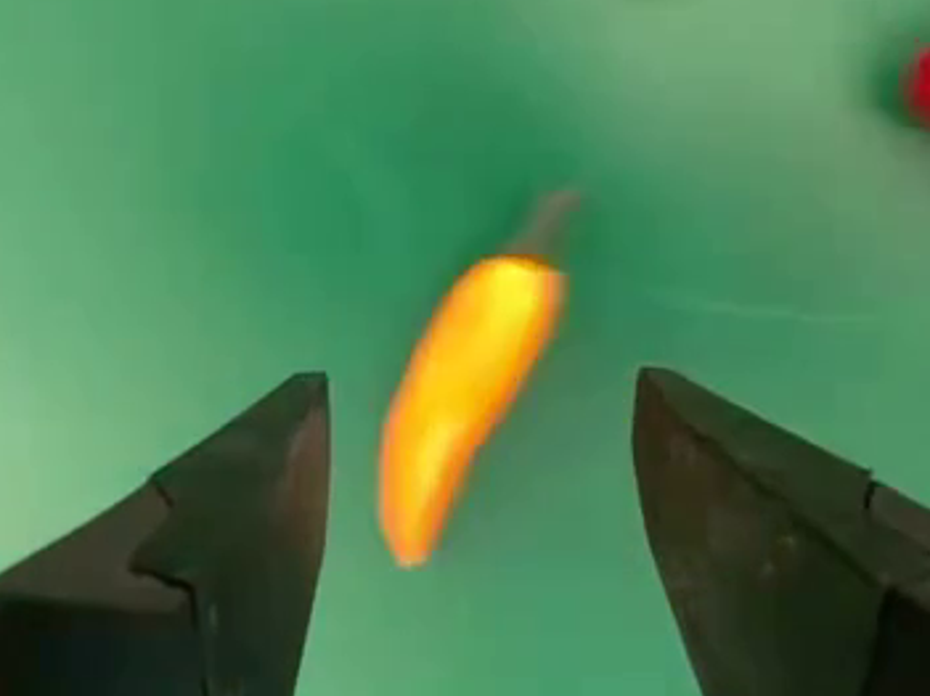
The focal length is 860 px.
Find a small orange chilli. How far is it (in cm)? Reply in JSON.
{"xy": [465, 392], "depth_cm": 13.5}
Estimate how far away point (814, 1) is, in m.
0.12
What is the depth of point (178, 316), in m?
0.15
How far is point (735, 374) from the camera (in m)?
0.14
